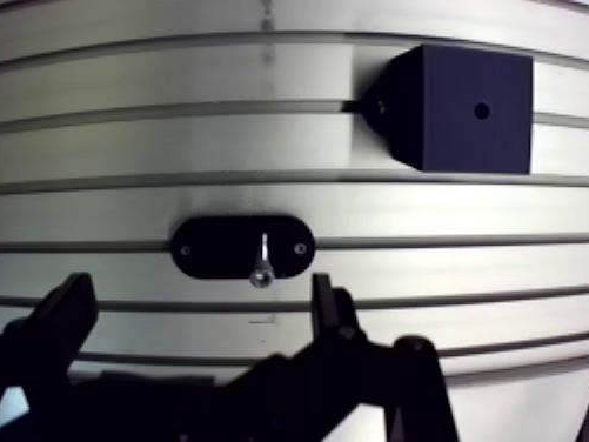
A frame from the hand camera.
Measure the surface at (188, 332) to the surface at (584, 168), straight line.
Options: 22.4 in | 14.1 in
14.1 in
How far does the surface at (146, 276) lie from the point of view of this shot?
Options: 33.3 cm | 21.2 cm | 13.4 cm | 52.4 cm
33.3 cm
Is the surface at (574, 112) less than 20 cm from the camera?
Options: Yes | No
No
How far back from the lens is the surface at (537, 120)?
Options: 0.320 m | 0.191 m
0.320 m
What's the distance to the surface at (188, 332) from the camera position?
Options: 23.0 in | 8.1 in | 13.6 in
13.6 in
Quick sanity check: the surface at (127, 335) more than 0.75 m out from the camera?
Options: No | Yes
No
